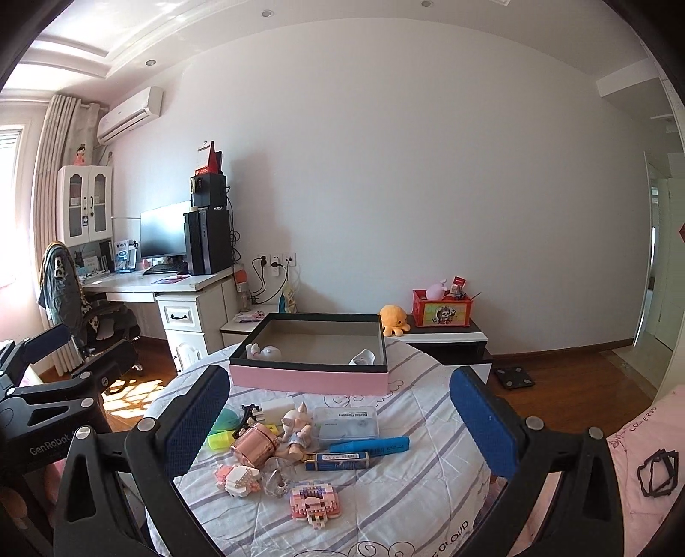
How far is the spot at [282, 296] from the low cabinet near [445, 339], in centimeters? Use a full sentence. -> A string stretched from the spot at [282, 296] to the low cabinet near [445, 339] would measure 94.5 centimeters.
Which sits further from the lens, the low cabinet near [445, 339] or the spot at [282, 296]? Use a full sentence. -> Between the spot at [282, 296] and the low cabinet near [445, 339], the more distant from the lens is the spot at [282, 296].
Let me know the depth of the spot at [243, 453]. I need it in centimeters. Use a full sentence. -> In camera coordinates, the spot at [243, 453] has a depth of 26.3 centimeters.
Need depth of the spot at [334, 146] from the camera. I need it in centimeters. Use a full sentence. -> In camera coordinates, the spot at [334, 146] has a depth of 146.0 centimeters.
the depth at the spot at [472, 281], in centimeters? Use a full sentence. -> The spot at [472, 281] lies at roughly 157.6 centimeters from the camera.
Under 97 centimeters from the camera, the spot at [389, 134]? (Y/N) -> N.
